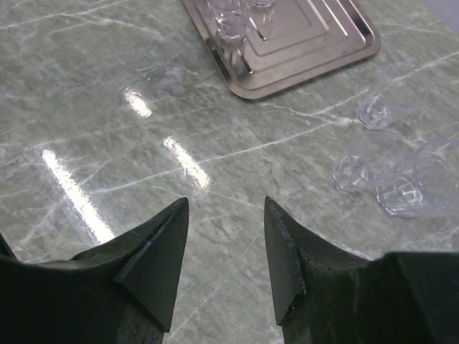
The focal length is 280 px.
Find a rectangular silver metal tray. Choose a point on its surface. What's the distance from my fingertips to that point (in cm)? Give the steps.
Where the fingertips would meet: at (224, 205), depth ≈ 14.9 cm
Rectangular silver metal tray: at (298, 39), depth ≈ 43.3 cm
Forward = object depth − fingertip depth = 43.3 − 14.9 = 28.4 cm
Right of the fingertips ≈ 10.3 cm
Down from the fingertips ≈ -22.0 cm
Total distance = √(forward² + right² + down²) = √(28.4² + 10.3² + (-22.0)²) = 37.4 cm
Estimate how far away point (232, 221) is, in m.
0.348
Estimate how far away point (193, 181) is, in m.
0.359
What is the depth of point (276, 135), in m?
0.385
